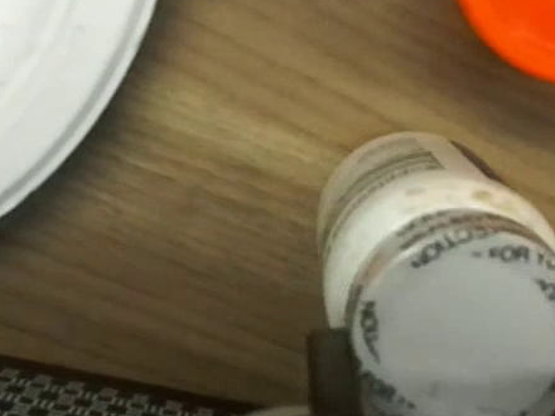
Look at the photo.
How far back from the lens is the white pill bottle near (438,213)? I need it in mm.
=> about 157 mm
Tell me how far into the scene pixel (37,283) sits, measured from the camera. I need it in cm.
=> about 25.2 cm
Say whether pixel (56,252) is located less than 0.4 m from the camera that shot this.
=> yes
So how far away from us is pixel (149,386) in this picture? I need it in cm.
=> about 25.1 cm
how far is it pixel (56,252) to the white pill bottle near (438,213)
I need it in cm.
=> about 12.7 cm
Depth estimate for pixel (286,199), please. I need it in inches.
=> about 9.4 in
